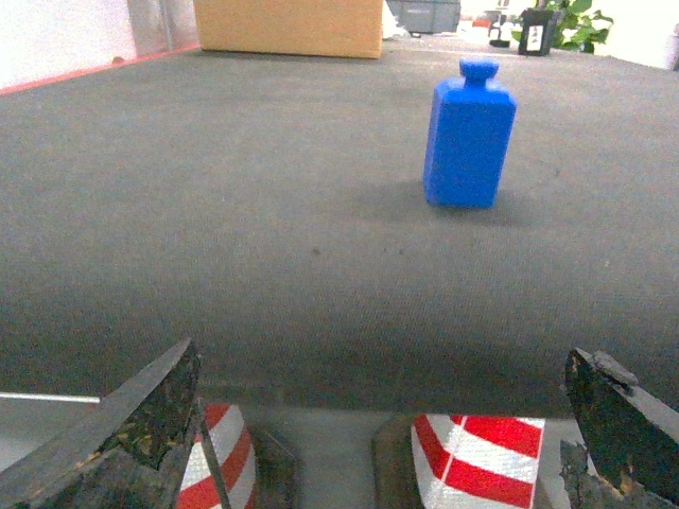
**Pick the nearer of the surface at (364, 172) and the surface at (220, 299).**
the surface at (220, 299)

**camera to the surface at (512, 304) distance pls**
0.213 meters

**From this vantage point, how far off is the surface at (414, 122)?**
0.491 meters

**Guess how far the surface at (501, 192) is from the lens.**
0.311 meters

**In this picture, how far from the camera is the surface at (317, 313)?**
0.209 meters

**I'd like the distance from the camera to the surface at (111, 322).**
0.209 meters

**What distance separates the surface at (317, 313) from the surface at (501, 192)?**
0.179 meters

